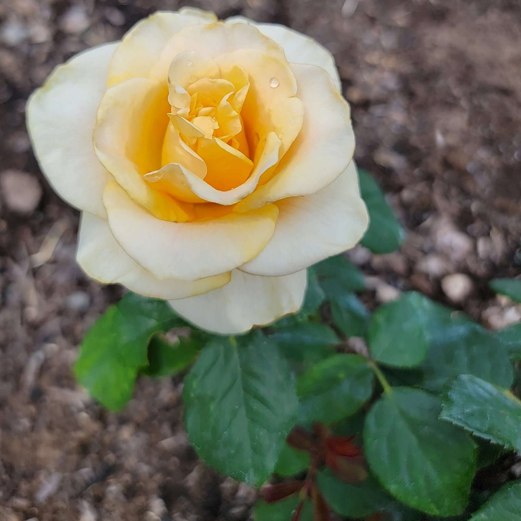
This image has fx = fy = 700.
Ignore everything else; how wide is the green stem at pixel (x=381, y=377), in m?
Approximately 0.002 metres

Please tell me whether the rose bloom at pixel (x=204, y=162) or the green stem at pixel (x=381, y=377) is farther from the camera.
The green stem

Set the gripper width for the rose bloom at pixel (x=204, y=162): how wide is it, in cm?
Approximately 9.5 centimetres

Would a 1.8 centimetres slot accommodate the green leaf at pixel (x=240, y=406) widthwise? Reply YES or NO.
NO

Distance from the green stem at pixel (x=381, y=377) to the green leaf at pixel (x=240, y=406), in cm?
Approximately 5.4 centimetres

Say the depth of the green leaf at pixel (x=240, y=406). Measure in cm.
Approximately 23.3 centimetres

